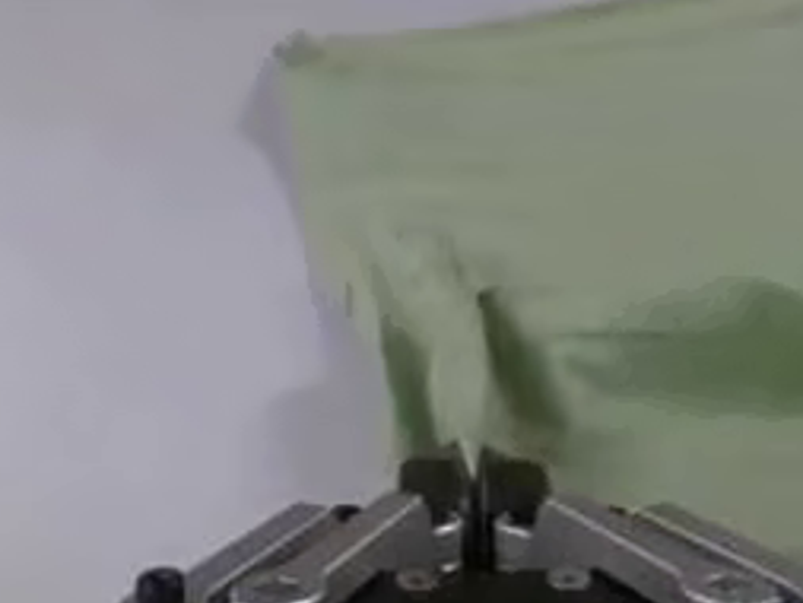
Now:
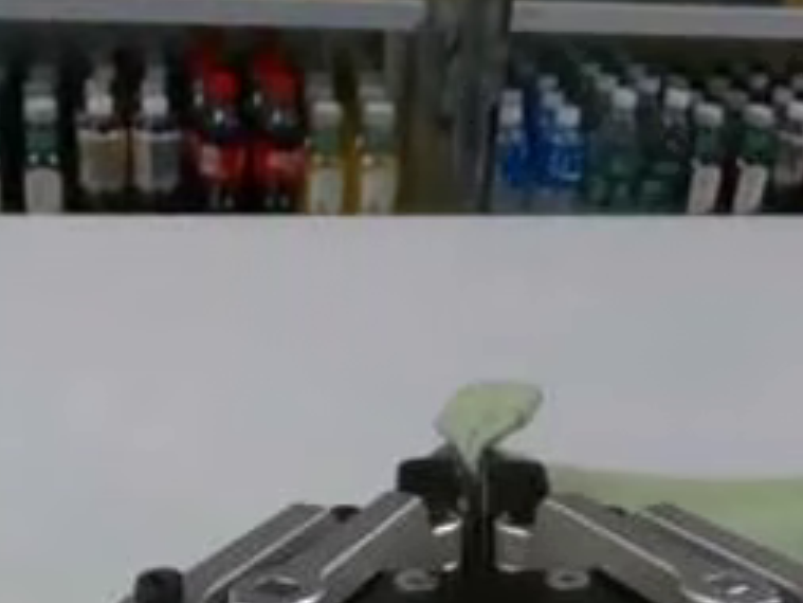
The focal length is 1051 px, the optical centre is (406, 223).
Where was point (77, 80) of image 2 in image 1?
out of view
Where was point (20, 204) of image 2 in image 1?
hidden
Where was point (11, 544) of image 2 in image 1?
[128, 135]
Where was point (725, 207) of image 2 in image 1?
out of view
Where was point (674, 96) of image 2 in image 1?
out of view
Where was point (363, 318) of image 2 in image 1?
out of view
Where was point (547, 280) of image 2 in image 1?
out of view
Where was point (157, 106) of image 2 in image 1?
out of view
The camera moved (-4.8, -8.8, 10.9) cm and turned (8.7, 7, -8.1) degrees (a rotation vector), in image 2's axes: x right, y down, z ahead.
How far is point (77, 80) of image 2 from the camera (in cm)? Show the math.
In image 1: out of view, so can't triangulate
Estimated depth ≈ 142.0 cm
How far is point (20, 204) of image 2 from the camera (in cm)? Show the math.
In image 1: hidden, so can't triangulate
Estimated depth ≈ 134.3 cm
